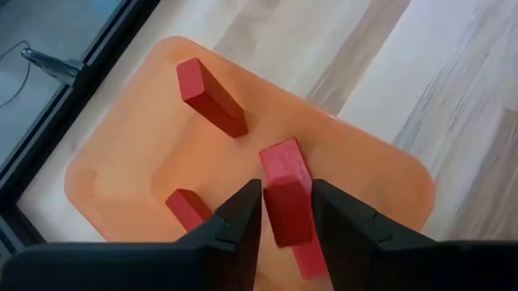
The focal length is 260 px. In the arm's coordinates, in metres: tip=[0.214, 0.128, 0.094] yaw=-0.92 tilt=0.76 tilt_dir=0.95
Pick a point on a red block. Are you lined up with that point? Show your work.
Red block: at (204, 93)
Where the gripper would land if lowered vertically: (285, 193)
Error right in the picture ≈ -0.045 m
Error up in the picture ≈ 0.060 m
Picture right, in the arm's axes = (cos(yaw), sin(yaw)) = (cos(-0.92), sin(-0.92)) = (0.606, -0.796)
Picture up, in the arm's axes = (-sin(yaw), cos(yaw)) = (0.796, 0.606)
Move = error right × picture right + error up × picture up = -0.045 × (0.606, -0.796) + 0.060 × (0.796, 0.606) = (0.020, 0.072) m
Goal = tip + move = (0.214, 0.128) + (0.020, 0.072) = (0.234, 0.200) m
Length of the move = √(0.020² + 0.072²) = 0.075 m
Lined up (within 0.02 m)? 0.075 ≥ 0.02, so no
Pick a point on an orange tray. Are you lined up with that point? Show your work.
Orange tray: at (155, 150)
Where the gripper would land if lowered vertically: (285, 193)
Error right in the picture ≈ -0.132 m
Error up in the picture ≈ 0.061 m
Picture right, in the arm's axes = (cos(yaw), sin(yaw)) = (cos(-0.92), sin(-0.92)) = (0.606, -0.796)
Picture up, in the arm's axes = (-sin(yaw), cos(yaw)) = (0.796, 0.606)
Move = error right × picture right + error up × picture up = -0.132 × (0.606, -0.796) + 0.061 × (0.796, 0.606) = (-0.031, 0.142) m
Goal = tip + move = (0.214, 0.128) + (-0.031, 0.142) = (0.183, 0.270) m
Length of the move = √((-0.031)² + 0.142²) = 0.145 m
Lined up (within 0.02 m)? 0.145 ≥ 0.02, so no
